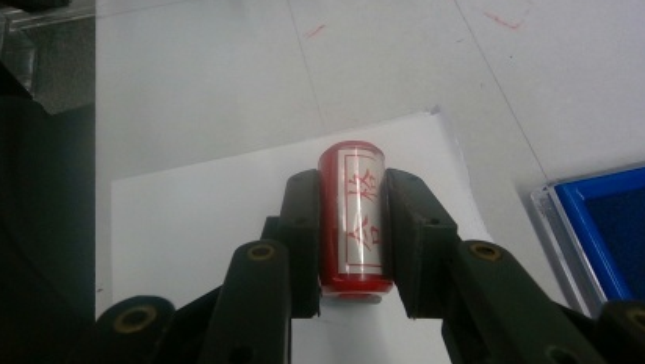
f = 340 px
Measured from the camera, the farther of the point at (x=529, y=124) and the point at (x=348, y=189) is the point at (x=529, y=124).
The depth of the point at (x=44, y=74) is 40 inches.
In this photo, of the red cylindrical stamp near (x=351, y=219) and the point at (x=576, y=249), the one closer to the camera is the red cylindrical stamp near (x=351, y=219).
